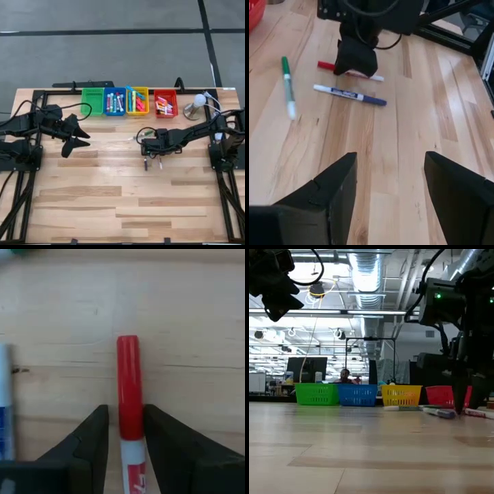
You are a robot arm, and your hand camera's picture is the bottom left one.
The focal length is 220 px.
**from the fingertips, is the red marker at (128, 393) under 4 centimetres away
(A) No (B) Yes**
B

